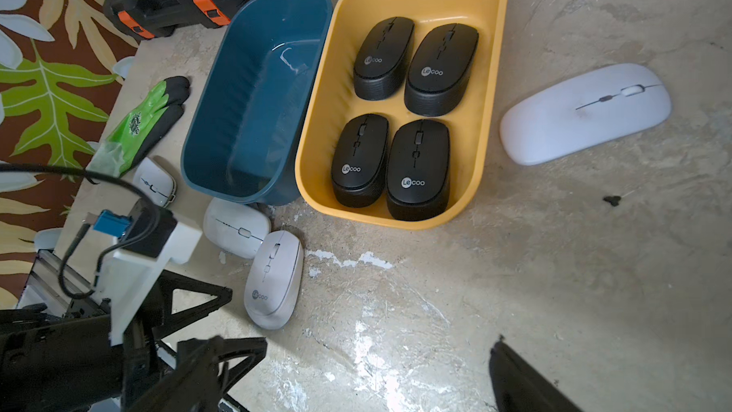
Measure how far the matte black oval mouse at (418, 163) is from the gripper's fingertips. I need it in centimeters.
18 centimetres
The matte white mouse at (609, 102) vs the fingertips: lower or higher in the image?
Higher
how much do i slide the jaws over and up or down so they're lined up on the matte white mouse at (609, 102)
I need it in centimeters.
Right: 20 centimetres; up: 6 centimetres
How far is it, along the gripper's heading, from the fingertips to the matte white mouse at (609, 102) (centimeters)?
16 centimetres
